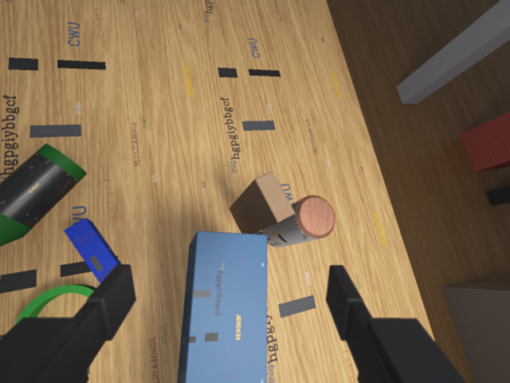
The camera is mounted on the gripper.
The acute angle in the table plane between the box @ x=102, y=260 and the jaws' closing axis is 51 degrees.
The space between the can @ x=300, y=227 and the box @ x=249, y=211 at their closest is 0.8 centimetres.
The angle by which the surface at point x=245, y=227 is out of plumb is 0 degrees.
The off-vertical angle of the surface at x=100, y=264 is 90 degrees.
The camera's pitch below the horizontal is 67 degrees.
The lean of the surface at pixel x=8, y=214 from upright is 61 degrees.
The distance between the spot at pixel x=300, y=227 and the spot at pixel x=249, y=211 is 7.1 centimetres.
